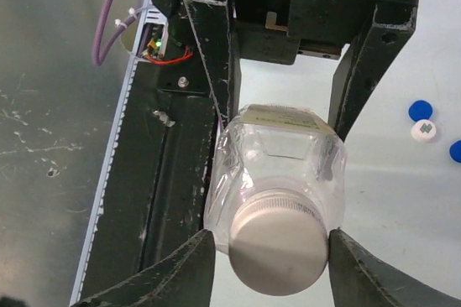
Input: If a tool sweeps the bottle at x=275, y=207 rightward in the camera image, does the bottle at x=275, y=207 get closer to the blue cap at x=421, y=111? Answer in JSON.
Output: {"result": "yes"}
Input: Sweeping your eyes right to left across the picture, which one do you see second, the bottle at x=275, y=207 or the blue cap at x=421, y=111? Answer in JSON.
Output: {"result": "the bottle"}
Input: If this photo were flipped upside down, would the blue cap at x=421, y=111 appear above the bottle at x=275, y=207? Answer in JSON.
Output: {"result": "no"}
